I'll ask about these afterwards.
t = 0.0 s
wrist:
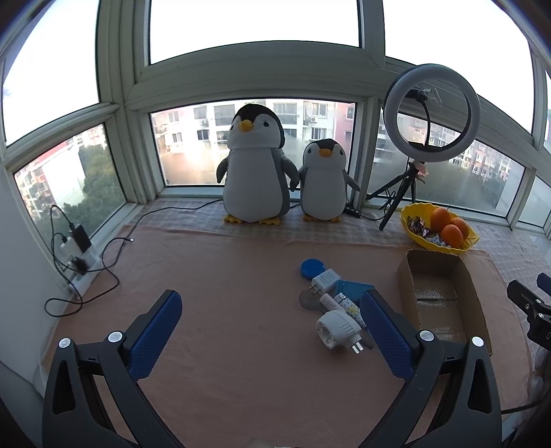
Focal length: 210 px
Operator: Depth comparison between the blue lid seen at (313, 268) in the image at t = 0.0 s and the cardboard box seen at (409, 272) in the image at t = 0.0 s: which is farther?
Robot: the blue lid
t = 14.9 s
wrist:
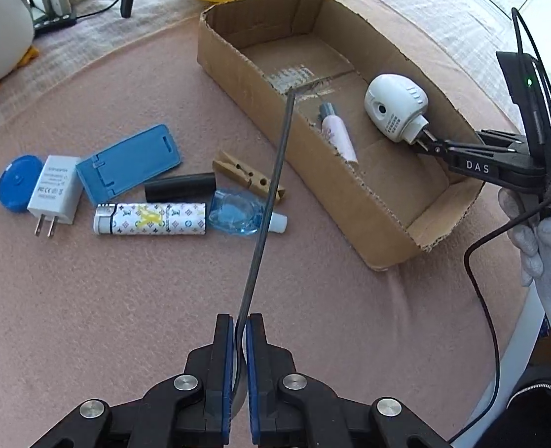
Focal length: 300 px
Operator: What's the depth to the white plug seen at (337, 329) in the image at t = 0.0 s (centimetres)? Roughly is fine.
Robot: 27 cm
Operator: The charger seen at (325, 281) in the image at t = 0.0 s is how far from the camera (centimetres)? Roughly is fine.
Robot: 38 cm
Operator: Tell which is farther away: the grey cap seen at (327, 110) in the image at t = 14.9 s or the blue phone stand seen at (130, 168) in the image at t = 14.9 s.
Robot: the grey cap
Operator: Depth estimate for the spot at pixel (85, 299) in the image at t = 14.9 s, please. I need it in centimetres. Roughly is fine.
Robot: 17 cm
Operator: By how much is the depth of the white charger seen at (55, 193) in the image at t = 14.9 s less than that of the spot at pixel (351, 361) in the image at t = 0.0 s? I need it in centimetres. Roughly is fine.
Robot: 10 cm
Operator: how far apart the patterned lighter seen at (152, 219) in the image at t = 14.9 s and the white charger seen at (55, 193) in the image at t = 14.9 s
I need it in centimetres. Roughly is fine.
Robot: 8 cm
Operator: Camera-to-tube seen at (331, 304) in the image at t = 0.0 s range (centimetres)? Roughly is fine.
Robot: 34 cm
